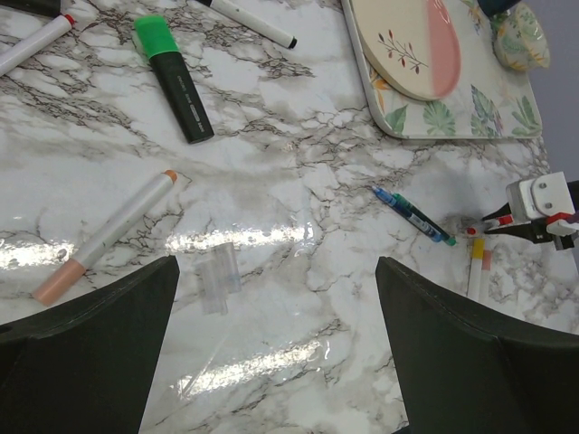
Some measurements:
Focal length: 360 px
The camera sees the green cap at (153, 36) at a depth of 28.0 cm.
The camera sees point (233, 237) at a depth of 29.8 cm.
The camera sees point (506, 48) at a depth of 60.5 cm.
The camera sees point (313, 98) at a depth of 37.9 cm.
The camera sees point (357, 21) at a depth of 42.0 cm.
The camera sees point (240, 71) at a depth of 33.5 cm.
